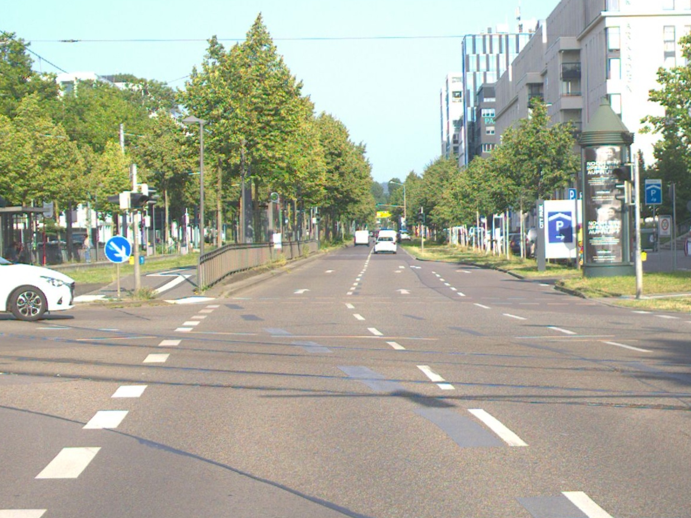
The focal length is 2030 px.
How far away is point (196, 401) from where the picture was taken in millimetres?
17687

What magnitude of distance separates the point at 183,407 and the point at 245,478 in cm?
488

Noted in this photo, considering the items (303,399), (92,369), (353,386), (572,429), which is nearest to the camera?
(572,429)

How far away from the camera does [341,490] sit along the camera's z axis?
11.6 metres

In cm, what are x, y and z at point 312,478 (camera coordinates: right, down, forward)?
(-19, 128, 1199)

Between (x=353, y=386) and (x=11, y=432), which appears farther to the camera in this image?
(x=353, y=386)

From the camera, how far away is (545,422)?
15.1 metres

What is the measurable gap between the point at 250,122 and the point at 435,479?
52964 millimetres

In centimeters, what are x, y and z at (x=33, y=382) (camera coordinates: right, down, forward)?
(-308, 122, 2013)

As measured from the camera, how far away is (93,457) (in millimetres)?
13295

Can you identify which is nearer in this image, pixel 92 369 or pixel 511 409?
pixel 511 409

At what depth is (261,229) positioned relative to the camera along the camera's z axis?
70.4 metres

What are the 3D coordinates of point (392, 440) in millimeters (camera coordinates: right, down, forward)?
(329, 1261, 14203)

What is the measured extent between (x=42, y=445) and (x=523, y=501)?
167 inches

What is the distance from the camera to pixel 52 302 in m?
36.2

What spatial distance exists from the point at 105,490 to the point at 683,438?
447 centimetres

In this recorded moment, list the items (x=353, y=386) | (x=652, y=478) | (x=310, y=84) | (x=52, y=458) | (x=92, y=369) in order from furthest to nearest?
(x=310, y=84) → (x=92, y=369) → (x=353, y=386) → (x=52, y=458) → (x=652, y=478)

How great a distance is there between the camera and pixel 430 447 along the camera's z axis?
13.6 meters

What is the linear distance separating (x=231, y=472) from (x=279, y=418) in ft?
11.0

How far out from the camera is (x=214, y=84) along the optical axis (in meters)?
64.7

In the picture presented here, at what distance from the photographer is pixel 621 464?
12.8m

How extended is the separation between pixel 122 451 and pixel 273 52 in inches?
2442

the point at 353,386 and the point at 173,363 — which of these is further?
the point at 173,363
